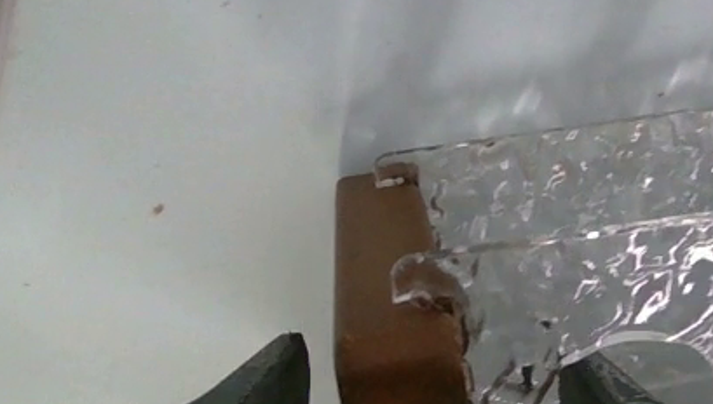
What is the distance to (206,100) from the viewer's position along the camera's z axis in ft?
0.563

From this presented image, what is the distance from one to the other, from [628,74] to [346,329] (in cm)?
10.0

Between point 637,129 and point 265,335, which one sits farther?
point 265,335

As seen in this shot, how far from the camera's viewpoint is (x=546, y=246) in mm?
111

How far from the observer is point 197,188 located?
0.179 m

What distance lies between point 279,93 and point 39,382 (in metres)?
0.098

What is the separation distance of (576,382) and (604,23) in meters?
0.087

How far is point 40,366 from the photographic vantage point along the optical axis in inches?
7.70

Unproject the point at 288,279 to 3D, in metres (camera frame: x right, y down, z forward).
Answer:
(-0.016, 0.020, 0.188)

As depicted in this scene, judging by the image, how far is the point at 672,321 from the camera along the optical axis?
117 mm

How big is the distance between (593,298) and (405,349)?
0.032 meters

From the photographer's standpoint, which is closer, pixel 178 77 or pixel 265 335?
pixel 178 77

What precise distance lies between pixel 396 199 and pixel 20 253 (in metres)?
0.091

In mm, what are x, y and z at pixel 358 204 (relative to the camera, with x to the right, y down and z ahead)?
(1, 1, 159)

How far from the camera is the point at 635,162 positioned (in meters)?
0.177

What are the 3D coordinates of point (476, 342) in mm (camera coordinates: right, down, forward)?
(19, 22, 117)

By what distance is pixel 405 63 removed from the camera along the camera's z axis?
169 millimetres

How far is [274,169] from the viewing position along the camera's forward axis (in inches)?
7.00

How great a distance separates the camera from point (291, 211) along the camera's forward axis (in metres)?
0.182

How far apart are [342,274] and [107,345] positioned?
0.090m

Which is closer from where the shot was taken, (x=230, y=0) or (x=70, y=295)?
(x=230, y=0)
